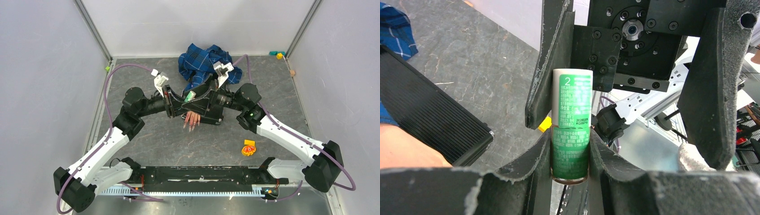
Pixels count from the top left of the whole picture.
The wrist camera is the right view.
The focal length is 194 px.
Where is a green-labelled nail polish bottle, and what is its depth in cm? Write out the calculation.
Pixel: (571, 134)
Edges: (551, 125), (590, 127)
Size in pixels = √((590 - 551)² + (127 - 125)²) = 39 px
Physical size ≈ 2.1 cm
Distance = focal length × physical size / size in pixels = 194 × 2.1 / 39 = 10.4 cm
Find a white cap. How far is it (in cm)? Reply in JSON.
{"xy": [572, 85], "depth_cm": 9.6}
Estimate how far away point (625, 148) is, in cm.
69.2
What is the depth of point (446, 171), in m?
0.034
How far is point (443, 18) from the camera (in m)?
0.598
